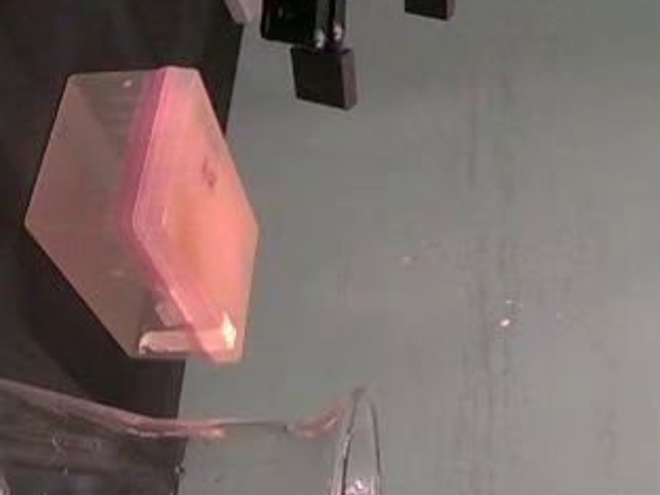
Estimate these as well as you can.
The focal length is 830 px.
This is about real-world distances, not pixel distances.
How far are the spot at pixel (473, 369) and the spot at pixel (540, 161) from each other? Answer in a sentence.
Answer:
It comes to 10.9 inches.
Estimate how far the spot at pixel (119, 148) lies from the spot at pixel (264, 108) in the physical scene. Tell me briefly.
Answer:
~29.2 inches
Find the distance between the spot at pixel (144, 184) and the camera. Tell me briefly.
Answer:
13.1 inches.
Give the depth of the spot at pixel (264, 108) relative to the camera. Tell me briefly.
Answer:
42.3 inches from the camera.
Between the spot at pixel (658, 28) and the spot at pixel (361, 68), how far is it? Tell me briefly.
Answer:
approx 15.0 inches
Say the depth of the spot at pixel (658, 28). Tell me briefly.
Answer:
Roughly 41.1 inches.
